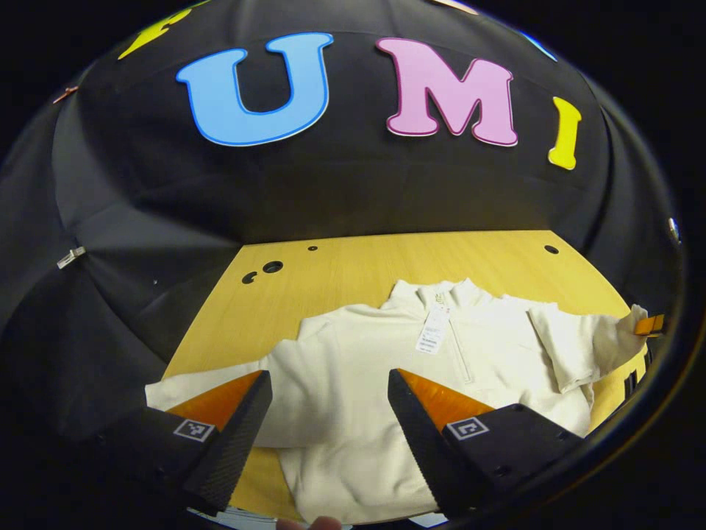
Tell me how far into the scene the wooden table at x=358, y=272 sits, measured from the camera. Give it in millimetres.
It's 545 millimetres away.
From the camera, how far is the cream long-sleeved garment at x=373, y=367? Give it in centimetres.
The depth is 31.8 centimetres.
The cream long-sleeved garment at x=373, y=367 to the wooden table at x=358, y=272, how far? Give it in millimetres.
Roughly 274 millimetres.
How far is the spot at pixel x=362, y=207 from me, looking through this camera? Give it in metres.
About 0.587 metres from the camera.
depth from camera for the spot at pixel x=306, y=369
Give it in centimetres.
Estimated at 30.9 centimetres.
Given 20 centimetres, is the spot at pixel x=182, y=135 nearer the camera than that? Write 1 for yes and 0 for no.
0
